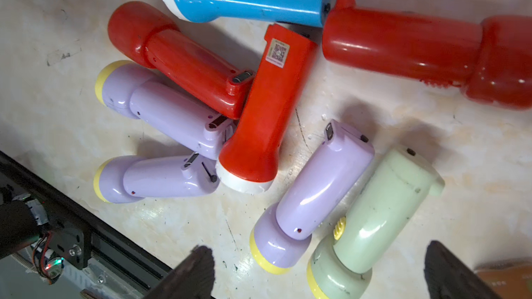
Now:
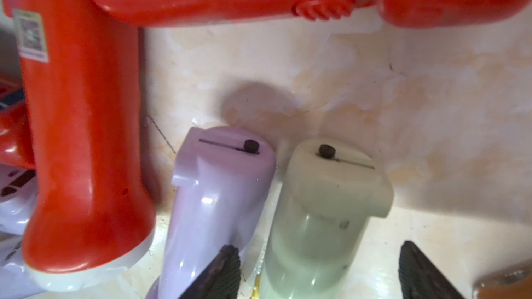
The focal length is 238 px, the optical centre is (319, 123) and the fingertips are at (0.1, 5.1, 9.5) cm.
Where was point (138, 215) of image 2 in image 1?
[276, 162]
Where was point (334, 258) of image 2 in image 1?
[405, 210]
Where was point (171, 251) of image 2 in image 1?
[306, 185]
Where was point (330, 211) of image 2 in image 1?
[412, 181]
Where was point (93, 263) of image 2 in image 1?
[255, 180]
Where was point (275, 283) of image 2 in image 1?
[364, 218]
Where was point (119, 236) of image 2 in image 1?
[268, 170]
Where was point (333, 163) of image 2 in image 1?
[416, 158]
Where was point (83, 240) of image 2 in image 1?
[255, 165]
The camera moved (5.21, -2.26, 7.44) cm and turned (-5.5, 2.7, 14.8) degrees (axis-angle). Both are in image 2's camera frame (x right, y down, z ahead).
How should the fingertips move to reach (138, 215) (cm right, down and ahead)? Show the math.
Same point in image 1: (276, 162)
Lens distortion: small
With the camera's turn undone = (276, 162) rotated by (5.5, -2.7, -14.8) degrees = (274, 150)
Shift in x = 274 - 138 = 136 px
Pixels from centre = 274 - 319 = -45 px
Depth = (focal length × move right - pixels from centre × move ahead) / shift = (238 × 5.21 - (-45) × 7.44) / 136 = (1239.98 - (-334.8)) / 136 = 1574.78 / 136 = 11.6 cm
Right of the camera ≈ -8.8 cm
Down from the camera ≈ 4.2 cm
Offset = (right, down, depth) - fingertips = (-8.8, 4.2, 11.6) - (0.1, 5.1, 9.5) = (-8.9, -0.9, 2.1) cm
Is that point where the fingertips would close? no
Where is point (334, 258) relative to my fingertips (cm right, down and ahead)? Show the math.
Same point in image 1: (405, 210)
Lens distortion: small
With the camera's turn undone = (405, 210) rotated by (5.5, -2.7, -14.8) degrees = (406, 162)
Shift in y = 162 - 258 = -96 px
Pixels from centre = 162 - 123 = 39 px
Depth = (focal length × move down - pixels from centre × move ahead) / shift = (238 × (-2.26) - 39 × 7.44) / (-96) = (-537.88 - 290.16) / (-96) = -828.04 / (-96) = 8.6 cm
Right of the camera ≈ 0.6 cm
Down from the camera ≈ 4.6 cm
Offset = (right, down, depth) - fingertips = (0.6, 4.6, 8.6) - (0.1, 5.1, 9.5) = (0.5, -0.5, -0.9) cm
Is that point where the fingertips would close? yes
